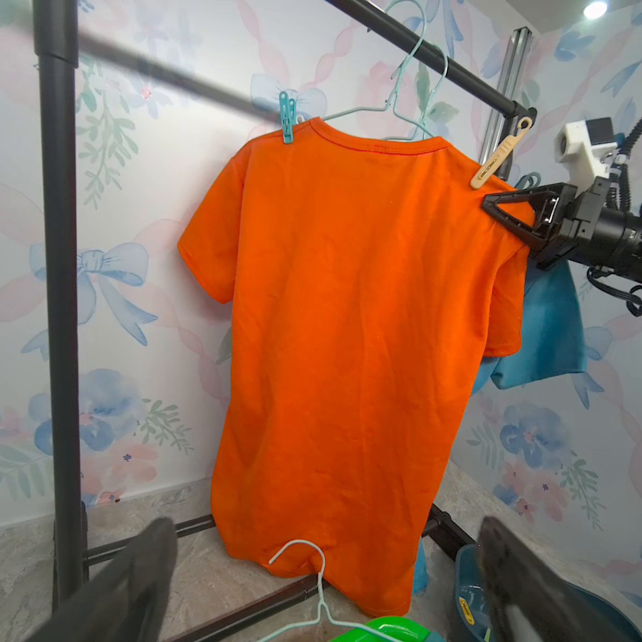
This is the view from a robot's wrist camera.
With respect to the gripper, is the cream plastic clothespin at (482,175) located on the left or on the right?

right

Determine if the end effector, advanced 30 centimetres along its pointing direction, would still be short of the cream plastic clothespin at (482,175). Reply YES or NO.

YES

